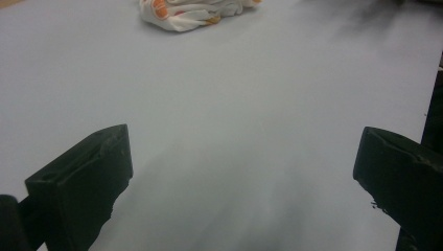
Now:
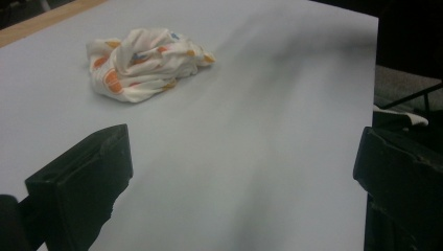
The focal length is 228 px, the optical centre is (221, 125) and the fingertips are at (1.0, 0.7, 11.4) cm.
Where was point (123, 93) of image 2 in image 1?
[169, 19]
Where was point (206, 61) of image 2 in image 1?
[252, 1]
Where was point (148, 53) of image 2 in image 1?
out of view
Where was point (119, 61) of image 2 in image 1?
out of view
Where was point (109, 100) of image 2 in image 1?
[154, 28]
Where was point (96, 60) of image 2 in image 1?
out of view
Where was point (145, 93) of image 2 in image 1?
[190, 23]
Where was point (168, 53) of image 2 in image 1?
out of view
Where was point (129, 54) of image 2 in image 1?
out of view
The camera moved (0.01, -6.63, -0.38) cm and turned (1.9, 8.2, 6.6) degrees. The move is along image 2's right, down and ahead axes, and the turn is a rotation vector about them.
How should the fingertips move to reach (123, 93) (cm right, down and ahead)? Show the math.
Match in image 1: (169, 19)
Lens distortion: small
Corrected for the turn = (169, 19) rotated by (-1.9, -8.2, -6.6) degrees = (122, 32)
Parallax in y = 32 - 93 = -61 px
Pixels from centre = 32 - 125 = -93 px
Depth = (focal length * move down - pixels from centre * move ahead) / parallax = (228 * (-6.63) - (-93) * (-0.38)) / (-61) = (-1511.64 - 35.34) / (-61) = -1546.98 / (-61) = 25.4 cm
Right of the camera = (x - centre x) * depth / focal length = (123 - 221) * 25.4 / 228 = -10.9 cm
Down from the camera = (y - centre y) * depth / focal length = (93 - 125) * 25.4 / 228 = -3.6 cm
Offset = (right, down, depth) - fingertips = (-10.9, -3.6, 25.4) - (1.0, 0.7, 11.4) = (-11.9, -4.3, 14.0) cm
Between the fingers? no
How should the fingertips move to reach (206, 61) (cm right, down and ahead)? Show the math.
Match in image 1: (252, 1)
Lens distortion: small
Corrected for the turn = (252, 1) rotated by (-1.9, -8.2, -6.6) degrees = (205, 10)
Parallax in y = 10 - 61 = -51 px
Pixels from centre = 10 - 125 = -115 px
Depth = (focal length * move down - pixels from centre * move ahead) / parallax = (228 * (-6.63) - (-115) * (-0.38)) / (-51) = (-1511.64 - 43.7) / (-51) = -1555.34 / (-51) = 30.5 cm
Right of the camera ~ -2.1 cm
Down from the camera ~ -8.7 cm
Offset = (right, down, depth) - fingertips = (-2.1, -8.7, 30.5) - (1.0, 0.7, 11.4) = (-3.1, -9.4, 19.1) cm
Between the fingers? no
